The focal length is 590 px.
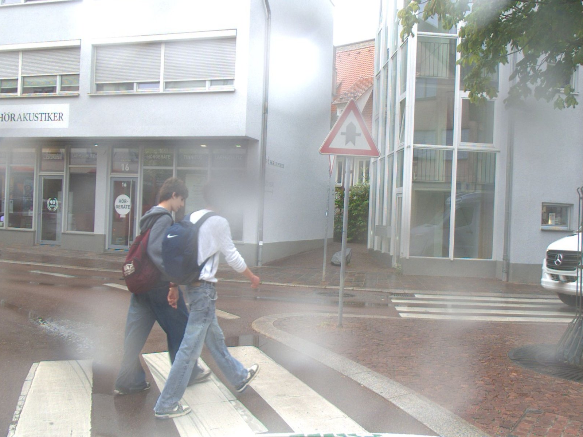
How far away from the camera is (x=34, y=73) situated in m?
18.3

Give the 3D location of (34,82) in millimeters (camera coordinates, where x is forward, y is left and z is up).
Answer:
(18345, 7949, 4006)

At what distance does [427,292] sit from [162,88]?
9.15m

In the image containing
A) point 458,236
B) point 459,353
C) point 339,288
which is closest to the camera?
point 459,353

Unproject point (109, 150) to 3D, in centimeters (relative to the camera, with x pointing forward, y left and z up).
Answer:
(1838, 564, 200)

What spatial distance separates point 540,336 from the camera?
24.9 ft

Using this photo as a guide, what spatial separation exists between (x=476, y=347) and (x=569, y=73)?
319cm

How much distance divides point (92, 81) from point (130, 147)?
2102 millimetres

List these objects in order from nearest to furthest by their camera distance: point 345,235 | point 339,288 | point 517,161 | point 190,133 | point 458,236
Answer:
point 339,288 < point 517,161 < point 190,133 < point 458,236 < point 345,235

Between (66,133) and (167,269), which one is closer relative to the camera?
(167,269)

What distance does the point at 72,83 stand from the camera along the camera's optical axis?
1791 cm

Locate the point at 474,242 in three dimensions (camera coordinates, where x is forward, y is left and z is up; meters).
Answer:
(20.70, -6.48, -0.81)

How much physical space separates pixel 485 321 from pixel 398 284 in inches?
295

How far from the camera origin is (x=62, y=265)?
15.2 metres

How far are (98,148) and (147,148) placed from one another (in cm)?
152

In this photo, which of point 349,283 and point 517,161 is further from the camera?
point 517,161

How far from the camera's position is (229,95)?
15.9 m

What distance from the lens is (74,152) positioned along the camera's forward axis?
20136 millimetres

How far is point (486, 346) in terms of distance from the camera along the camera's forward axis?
6989mm

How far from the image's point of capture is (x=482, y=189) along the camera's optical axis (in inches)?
653

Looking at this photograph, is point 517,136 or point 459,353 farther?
point 517,136

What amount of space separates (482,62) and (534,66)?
65cm

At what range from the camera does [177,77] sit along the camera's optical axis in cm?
1662
